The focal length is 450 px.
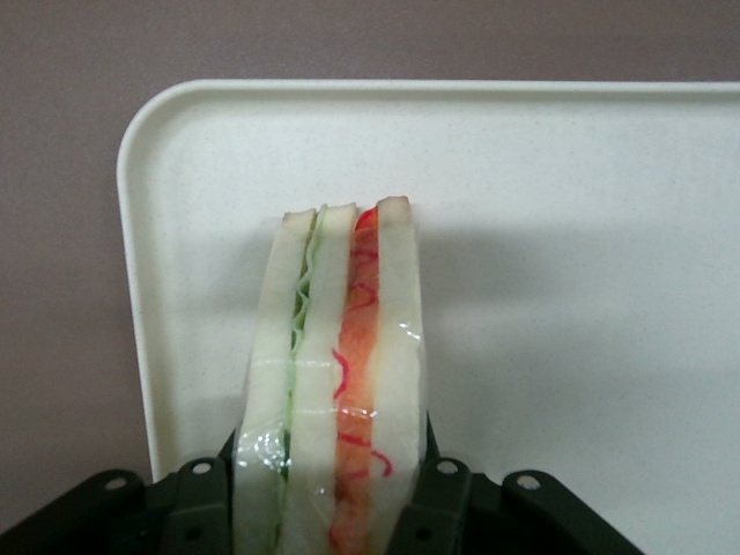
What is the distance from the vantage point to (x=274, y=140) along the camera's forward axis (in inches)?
6.49

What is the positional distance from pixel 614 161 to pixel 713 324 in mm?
84

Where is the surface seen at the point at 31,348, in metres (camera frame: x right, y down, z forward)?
(-0.137, 0.026, 0.179)

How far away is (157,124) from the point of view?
0.523 ft

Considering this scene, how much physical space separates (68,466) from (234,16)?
19.4 centimetres

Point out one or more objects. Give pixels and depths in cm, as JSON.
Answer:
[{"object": "tray", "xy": [555, 208], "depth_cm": 17.6}, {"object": "sandwich", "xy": [337, 383], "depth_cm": 12.3}]

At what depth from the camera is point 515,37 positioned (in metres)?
0.16

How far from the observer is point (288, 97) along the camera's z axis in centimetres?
16.1

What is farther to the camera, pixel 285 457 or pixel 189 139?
pixel 189 139

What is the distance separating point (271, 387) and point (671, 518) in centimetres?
20.3

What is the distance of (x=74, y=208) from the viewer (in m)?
0.17

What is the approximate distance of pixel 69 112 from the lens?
0.535 ft

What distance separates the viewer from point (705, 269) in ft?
0.61

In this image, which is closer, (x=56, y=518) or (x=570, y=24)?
(x=56, y=518)

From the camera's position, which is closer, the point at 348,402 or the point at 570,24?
the point at 348,402

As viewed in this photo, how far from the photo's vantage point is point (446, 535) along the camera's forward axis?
8.4 centimetres

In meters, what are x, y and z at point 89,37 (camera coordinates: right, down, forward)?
(-0.101, -0.087, 0.158)

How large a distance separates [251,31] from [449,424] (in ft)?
0.56
